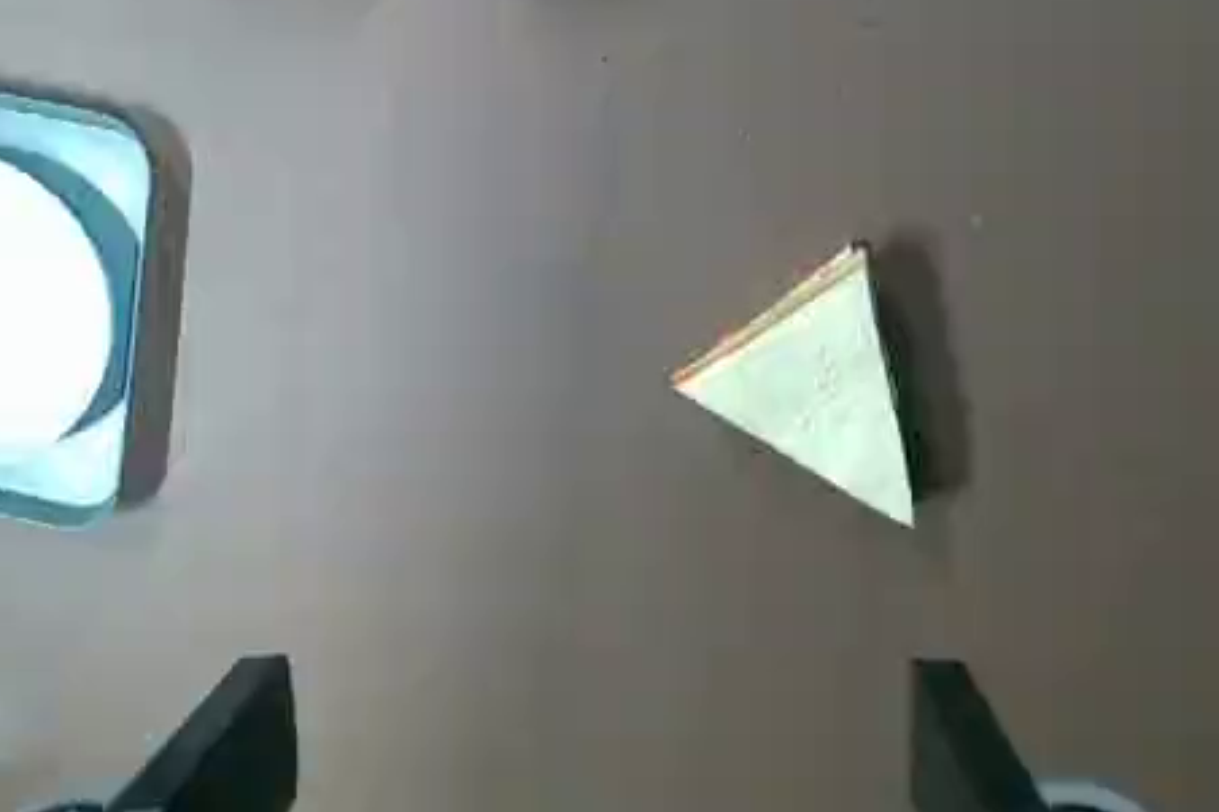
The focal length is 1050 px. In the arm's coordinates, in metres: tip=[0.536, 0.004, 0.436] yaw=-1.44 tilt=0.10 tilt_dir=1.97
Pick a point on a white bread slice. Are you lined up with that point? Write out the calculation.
White bread slice: pixel (799, 376)
Where the gripper would land: (727, 294)
Error right in the image: about 0.039 m
Error up in the image: about -0.036 m
Image right, in the arm's axes = (cos(yaw), sin(yaw)) = (cos(-1.44), sin(-1.44)) = (0.130, -0.991)
Image up, in the arm's axes = (-sin(yaw), cos(yaw)) = (0.991, 0.130)
Move = error right * image right + error up * image up = 0.039 * (0.130, -0.991) + (-0.036) * (0.991, 0.130) = (-0.031, -0.043) m
Goal = tip + move = (0.536, 0.004) + (-0.031, -0.043) = (0.505, -0.039) m
Distance to move = sqrt((-0.031)^2 + (-0.043)^2) = 0.053 m
Lined up (within 0.02 m)? 0.053 >= 0.02, so no
